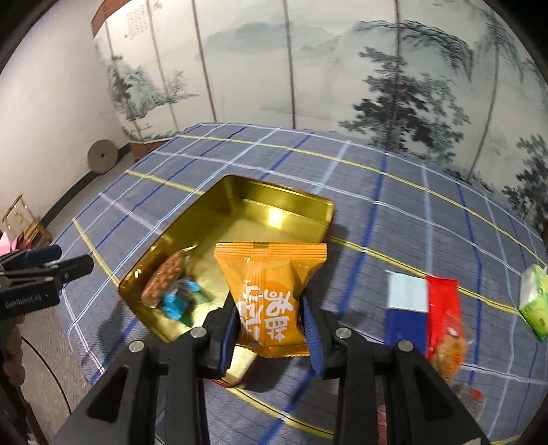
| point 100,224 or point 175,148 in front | Point 100,224 |
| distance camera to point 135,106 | 50.8 inches |
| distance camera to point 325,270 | 9.6 inches |
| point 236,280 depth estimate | 4.2 inches |
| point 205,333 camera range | 2.9 inches |
